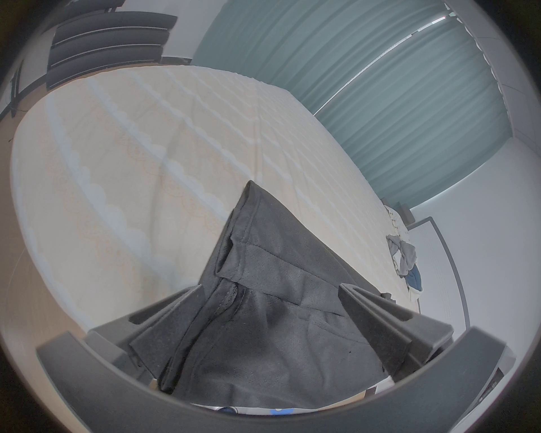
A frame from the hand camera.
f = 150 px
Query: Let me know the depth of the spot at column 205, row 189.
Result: 5.7 inches.
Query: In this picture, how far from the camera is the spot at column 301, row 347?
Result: 4.5 inches.
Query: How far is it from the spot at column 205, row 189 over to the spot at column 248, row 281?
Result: 4.0 inches.
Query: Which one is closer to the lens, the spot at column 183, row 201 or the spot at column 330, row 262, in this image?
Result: The spot at column 183, row 201.
